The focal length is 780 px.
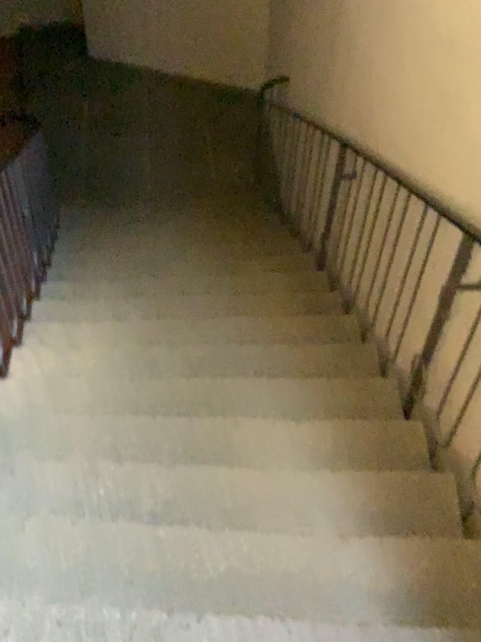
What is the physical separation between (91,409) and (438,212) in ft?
4.90

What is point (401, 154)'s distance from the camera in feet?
11.0

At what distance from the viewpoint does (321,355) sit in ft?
11.5

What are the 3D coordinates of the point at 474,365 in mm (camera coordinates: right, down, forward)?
(769, 148, 2596)

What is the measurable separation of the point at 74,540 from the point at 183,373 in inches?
47.6

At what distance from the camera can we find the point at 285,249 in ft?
16.3

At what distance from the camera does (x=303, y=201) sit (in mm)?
4974

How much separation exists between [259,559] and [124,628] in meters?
0.45

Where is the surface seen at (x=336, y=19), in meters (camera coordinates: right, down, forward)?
(0.54, -1.69, 4.45)

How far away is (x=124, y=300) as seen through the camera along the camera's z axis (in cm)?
411

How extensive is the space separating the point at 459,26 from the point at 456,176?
1.59 ft

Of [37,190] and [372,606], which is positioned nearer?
[372,606]

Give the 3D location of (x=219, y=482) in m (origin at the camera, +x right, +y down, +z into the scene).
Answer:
(-0.07, 0.52, 2.49)

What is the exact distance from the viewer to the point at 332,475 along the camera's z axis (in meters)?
2.56

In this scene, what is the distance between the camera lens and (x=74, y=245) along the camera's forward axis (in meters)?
4.93

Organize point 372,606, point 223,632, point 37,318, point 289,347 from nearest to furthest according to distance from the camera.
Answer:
point 223,632 < point 372,606 < point 289,347 < point 37,318

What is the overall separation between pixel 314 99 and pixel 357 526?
339cm

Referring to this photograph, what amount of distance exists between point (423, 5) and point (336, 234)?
150 centimetres

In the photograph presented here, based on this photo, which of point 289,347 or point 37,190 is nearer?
point 289,347

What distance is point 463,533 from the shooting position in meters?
2.35

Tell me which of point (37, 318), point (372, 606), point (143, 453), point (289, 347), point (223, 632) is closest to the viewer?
point (223, 632)

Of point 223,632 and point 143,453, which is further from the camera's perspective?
point 143,453

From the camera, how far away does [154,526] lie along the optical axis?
2245mm
